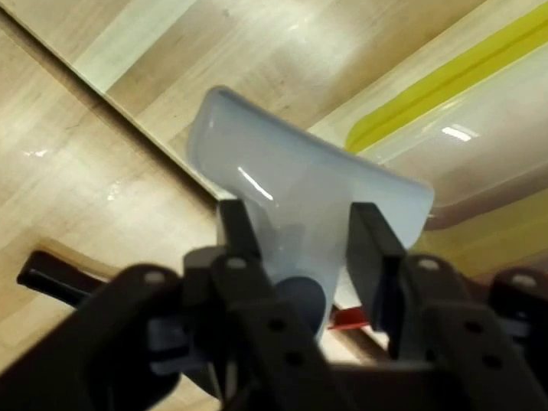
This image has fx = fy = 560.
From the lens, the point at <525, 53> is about 26.3 centimetres away.
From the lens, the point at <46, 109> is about 35.4 centimetres away.
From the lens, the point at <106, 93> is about 34.6 centimetres away.
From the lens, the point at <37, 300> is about 46.8 centimetres away.
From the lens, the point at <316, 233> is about 16.8 centimetres away.
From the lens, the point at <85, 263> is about 43.5 centimetres away.
